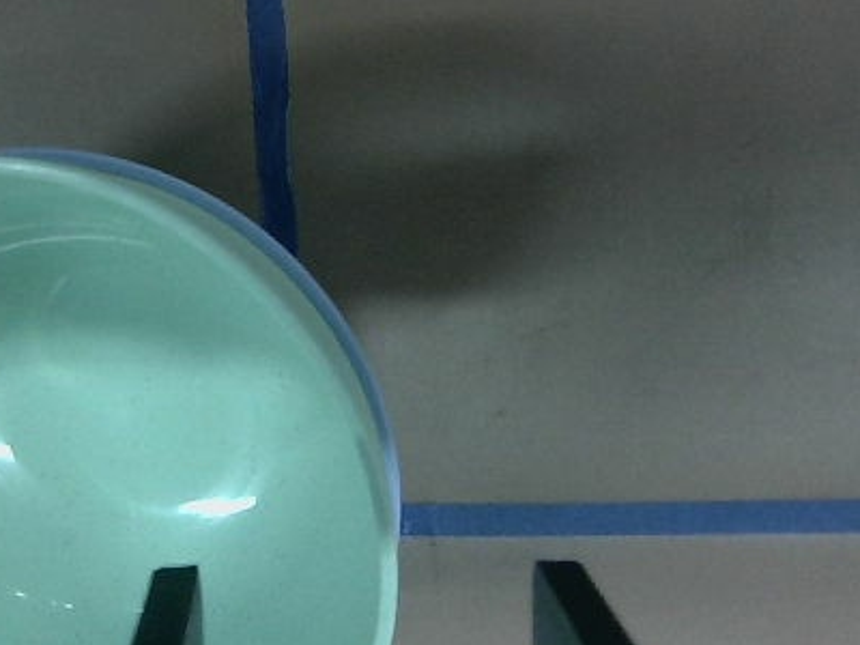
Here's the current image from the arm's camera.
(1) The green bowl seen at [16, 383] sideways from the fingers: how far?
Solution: Left: 88 millimetres
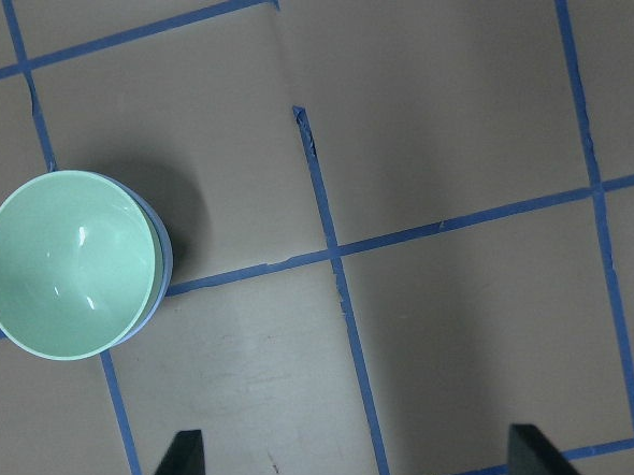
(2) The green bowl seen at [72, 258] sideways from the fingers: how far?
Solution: Left: 240 millimetres
